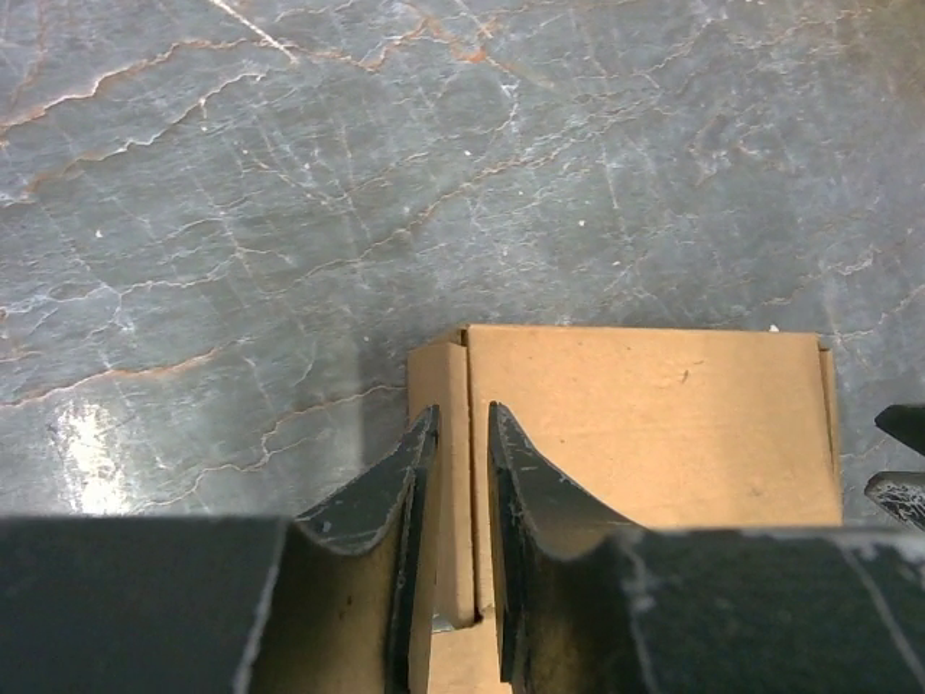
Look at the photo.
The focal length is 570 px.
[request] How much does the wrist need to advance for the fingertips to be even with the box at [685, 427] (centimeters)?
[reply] Still 3.3 centimeters.
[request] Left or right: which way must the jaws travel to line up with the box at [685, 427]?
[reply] It's right for the box at [685, 427].
